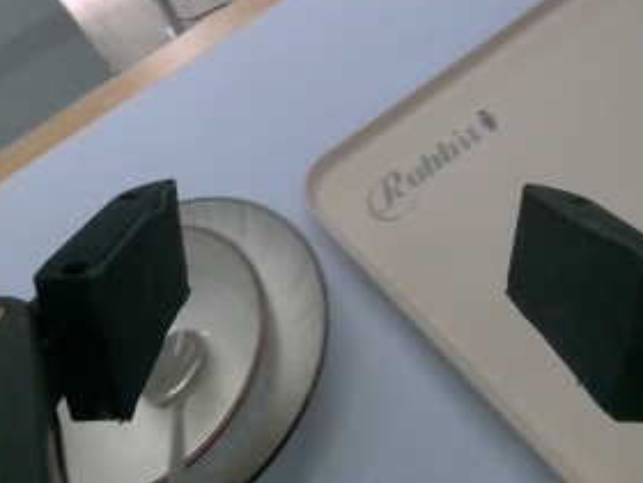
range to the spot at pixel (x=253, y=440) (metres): 0.198
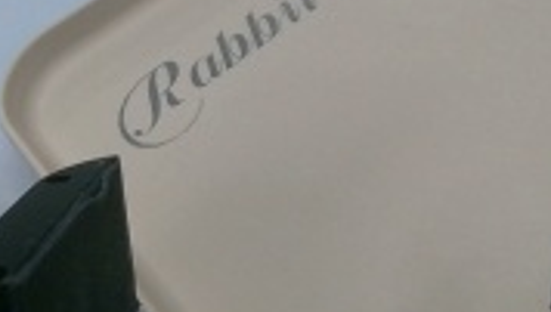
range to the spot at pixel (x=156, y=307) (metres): 0.185
